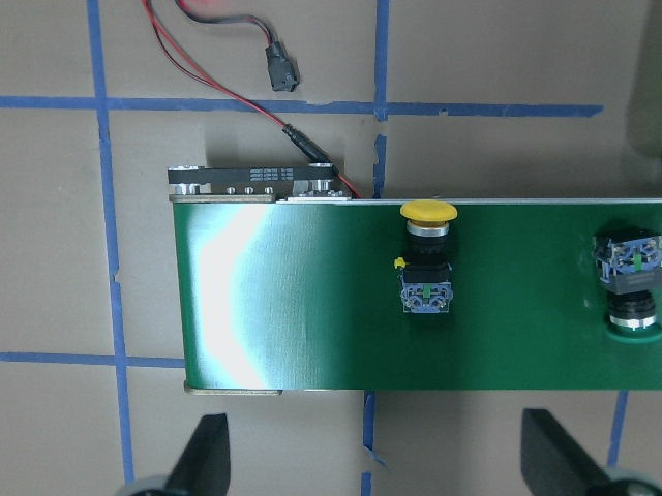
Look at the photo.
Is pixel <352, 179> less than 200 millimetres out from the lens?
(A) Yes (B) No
B

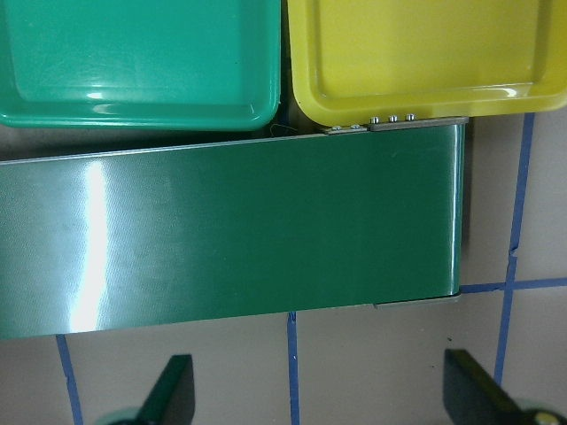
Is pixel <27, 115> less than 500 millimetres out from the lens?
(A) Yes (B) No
A

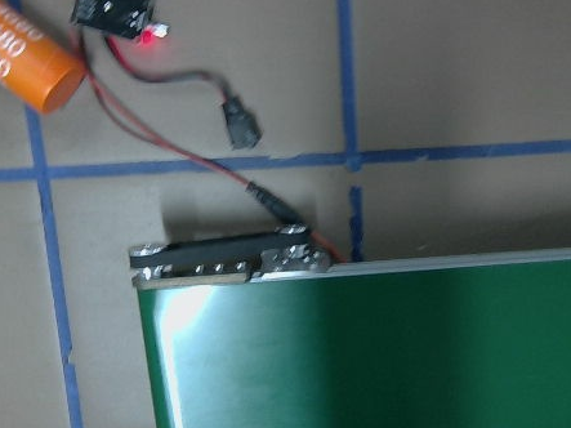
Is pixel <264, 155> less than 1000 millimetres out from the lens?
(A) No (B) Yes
B

